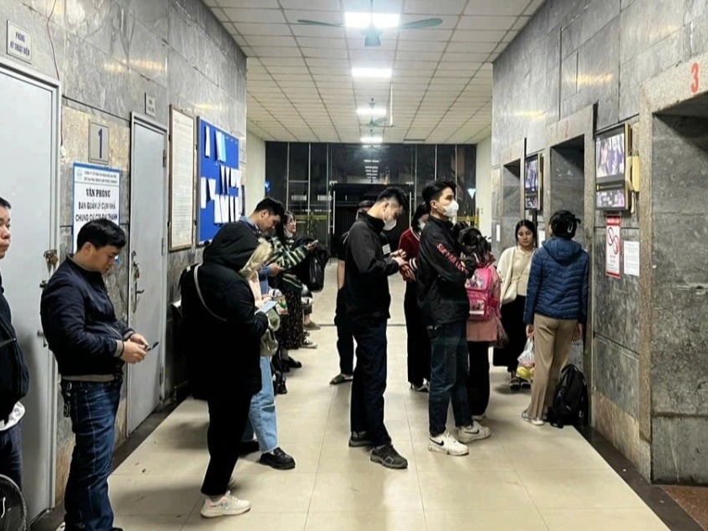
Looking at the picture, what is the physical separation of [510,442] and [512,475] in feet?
1.85

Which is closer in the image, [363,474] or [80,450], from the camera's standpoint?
[80,450]

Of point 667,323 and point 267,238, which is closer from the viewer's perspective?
point 667,323

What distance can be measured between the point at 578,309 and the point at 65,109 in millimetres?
3204

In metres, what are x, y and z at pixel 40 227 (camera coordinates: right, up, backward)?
(-1.39, 0.17, -3.03)

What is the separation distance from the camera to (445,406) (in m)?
3.90

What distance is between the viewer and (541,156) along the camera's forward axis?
542 centimetres

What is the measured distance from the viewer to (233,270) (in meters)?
2.95

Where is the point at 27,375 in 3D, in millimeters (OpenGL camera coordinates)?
(-1139, -386, -2385)

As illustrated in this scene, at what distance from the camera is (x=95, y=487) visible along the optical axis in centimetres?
257

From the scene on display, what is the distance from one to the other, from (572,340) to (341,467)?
178 centimetres

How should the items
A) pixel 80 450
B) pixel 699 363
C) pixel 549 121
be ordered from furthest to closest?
pixel 549 121
pixel 699 363
pixel 80 450

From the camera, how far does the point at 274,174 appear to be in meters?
17.3

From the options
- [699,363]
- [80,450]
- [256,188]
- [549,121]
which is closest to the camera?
[80,450]

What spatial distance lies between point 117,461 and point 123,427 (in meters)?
0.34

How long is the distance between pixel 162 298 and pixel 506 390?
2.80 meters

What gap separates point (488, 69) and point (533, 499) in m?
6.16

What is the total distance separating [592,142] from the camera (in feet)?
13.8

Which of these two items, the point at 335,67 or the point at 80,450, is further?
the point at 335,67

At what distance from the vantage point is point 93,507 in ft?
8.40

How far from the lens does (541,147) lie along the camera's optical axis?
18.1ft

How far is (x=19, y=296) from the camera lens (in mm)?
2865

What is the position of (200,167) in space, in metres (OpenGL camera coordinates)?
(-1.29, 0.83, -5.61)
